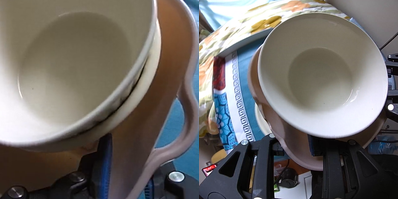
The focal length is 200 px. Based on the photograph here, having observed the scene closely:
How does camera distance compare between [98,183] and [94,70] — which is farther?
[94,70]

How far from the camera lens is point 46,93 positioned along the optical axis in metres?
0.143

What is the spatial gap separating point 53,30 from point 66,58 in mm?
31

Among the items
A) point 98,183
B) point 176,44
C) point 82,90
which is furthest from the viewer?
point 82,90

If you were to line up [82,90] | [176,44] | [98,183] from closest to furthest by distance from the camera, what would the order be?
1. [98,183]
2. [176,44]
3. [82,90]

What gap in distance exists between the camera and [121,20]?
13.4 cm

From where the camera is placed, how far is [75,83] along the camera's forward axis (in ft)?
0.454

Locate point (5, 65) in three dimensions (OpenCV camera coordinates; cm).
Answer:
(-7.4, -2.5, 14.3)

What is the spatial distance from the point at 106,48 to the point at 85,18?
3.5 centimetres

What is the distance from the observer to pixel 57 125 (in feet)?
0.425

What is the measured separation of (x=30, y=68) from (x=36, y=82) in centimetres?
1.4

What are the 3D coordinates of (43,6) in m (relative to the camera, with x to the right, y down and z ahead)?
(-0.047, -0.075, 0.146)

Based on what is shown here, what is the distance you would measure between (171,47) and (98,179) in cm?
8.7

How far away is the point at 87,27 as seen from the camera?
0.147 metres

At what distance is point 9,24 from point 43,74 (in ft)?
0.161

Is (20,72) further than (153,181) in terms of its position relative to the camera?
Yes

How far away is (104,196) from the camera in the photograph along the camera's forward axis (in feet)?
0.260

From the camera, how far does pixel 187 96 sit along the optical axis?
92 millimetres

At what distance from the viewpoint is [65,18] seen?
0.154 meters

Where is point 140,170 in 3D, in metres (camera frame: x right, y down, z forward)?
(0.019, 0.034, 0.089)

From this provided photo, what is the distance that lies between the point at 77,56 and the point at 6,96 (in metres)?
0.060

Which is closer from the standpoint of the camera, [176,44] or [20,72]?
[176,44]

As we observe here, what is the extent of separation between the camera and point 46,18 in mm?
153
